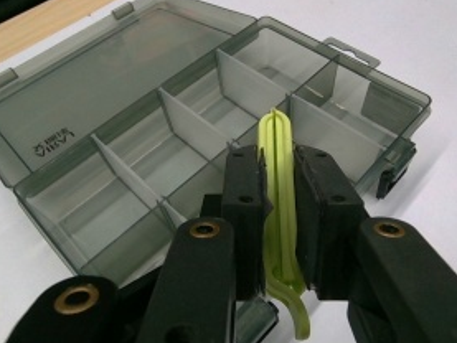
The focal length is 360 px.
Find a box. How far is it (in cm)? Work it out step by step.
Position in the image: (104, 124)
Edge pixels: (8, 186), (350, 58)
Size in the image = sqrt((350 - 8)^2 + (186 - 58)^2) = 365 px
True size ≈ 22.0 cm
Depth = focal length * true size / size in the image = 360 * 22.0 / 365 = 21.7 cm
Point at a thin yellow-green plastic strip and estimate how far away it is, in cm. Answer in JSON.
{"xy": [284, 284], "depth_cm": 8.7}
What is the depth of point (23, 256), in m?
0.202
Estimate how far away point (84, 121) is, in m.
0.253
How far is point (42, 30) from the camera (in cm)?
34.7
